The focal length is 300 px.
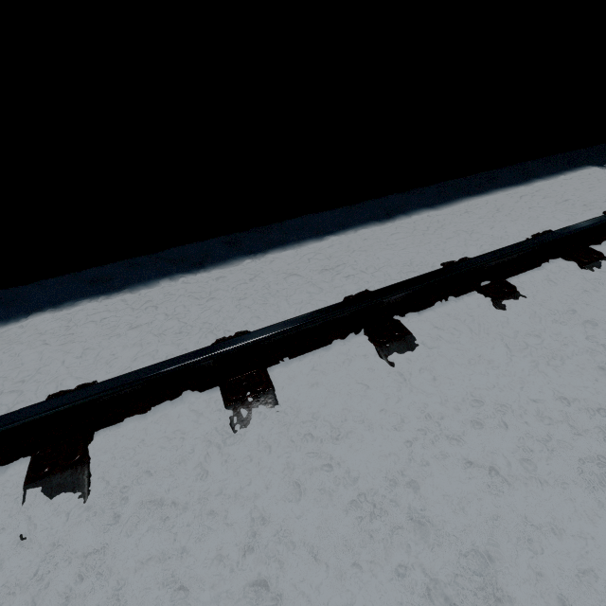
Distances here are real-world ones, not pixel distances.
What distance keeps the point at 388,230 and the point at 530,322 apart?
4.67 feet

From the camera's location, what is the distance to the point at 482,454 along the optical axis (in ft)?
4.17

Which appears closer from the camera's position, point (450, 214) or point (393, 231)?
point (393, 231)

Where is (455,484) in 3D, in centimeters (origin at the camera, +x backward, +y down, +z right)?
(-119, 71, 60)

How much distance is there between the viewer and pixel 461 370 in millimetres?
1583

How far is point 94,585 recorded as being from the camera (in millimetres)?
1027

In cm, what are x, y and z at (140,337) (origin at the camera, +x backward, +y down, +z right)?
(-187, 21, -100)

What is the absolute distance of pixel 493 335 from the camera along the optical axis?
1724 mm

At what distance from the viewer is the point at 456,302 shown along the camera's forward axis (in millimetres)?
1932

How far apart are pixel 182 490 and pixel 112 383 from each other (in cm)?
57

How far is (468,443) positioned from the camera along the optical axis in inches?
51.4

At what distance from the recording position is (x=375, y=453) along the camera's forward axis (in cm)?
128

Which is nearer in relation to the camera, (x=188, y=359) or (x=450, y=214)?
(x=188, y=359)

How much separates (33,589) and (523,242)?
2948mm

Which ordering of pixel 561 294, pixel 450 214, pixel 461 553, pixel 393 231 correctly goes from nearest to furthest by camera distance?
pixel 461 553, pixel 561 294, pixel 393 231, pixel 450 214

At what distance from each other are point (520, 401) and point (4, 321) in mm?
3355

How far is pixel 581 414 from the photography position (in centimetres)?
137

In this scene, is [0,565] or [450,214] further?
[450,214]

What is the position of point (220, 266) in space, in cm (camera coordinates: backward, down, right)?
(-261, -31, -71)

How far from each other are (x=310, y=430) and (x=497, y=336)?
1184 mm

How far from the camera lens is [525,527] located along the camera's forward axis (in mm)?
1061

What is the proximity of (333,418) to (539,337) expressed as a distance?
4.19ft

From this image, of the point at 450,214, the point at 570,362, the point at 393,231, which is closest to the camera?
the point at 570,362
